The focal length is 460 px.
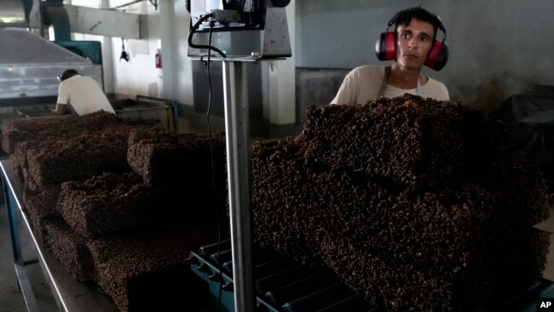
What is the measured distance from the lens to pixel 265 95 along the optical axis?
6.39m

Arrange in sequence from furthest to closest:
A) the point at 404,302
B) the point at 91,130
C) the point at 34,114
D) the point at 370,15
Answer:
the point at 370,15, the point at 34,114, the point at 91,130, the point at 404,302

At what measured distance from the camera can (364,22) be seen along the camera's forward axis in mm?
5969

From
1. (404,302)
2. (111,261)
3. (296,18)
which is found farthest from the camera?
(296,18)

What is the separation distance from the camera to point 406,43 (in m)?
1.48

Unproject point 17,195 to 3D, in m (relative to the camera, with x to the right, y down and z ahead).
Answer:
(-1.25, 0.19, 2.21)

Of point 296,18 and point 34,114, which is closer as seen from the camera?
point 34,114

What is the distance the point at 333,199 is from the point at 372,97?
67 cm

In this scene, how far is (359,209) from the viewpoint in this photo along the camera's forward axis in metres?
0.92

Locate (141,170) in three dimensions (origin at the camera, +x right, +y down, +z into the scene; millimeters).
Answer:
(-467, 49, 1592)

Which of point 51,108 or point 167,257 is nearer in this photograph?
point 167,257

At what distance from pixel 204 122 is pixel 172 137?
4.90 m

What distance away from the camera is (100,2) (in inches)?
345

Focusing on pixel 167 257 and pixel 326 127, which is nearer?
pixel 326 127

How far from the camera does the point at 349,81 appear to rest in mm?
1536

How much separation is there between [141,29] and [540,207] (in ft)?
22.7

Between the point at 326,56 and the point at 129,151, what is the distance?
17.7ft

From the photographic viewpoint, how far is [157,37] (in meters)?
6.97

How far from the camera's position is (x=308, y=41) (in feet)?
23.4

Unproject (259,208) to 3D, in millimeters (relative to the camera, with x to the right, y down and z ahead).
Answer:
(-45, 136, 1195)

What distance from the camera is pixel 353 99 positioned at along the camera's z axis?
1.54 meters

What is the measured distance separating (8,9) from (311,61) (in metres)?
4.34

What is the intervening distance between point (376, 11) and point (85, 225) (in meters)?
5.11
